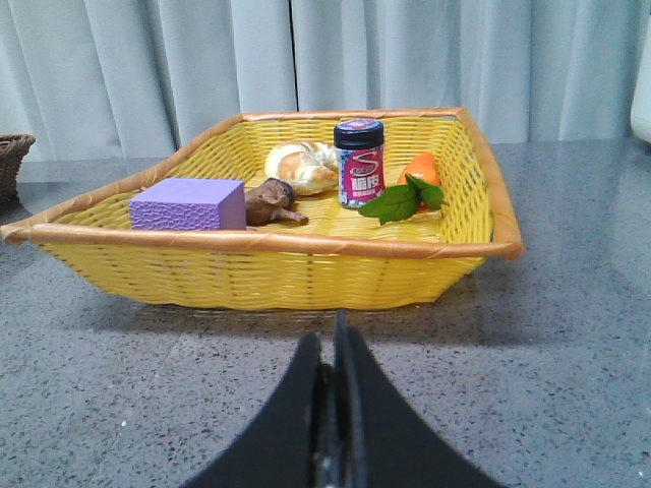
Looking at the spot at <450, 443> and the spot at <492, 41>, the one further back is the spot at <492, 41>.
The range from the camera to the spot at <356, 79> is 73.0 centimeters.
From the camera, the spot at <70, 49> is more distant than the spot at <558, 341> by 45.7 centimeters.
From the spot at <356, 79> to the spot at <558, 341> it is 53.6 centimeters.
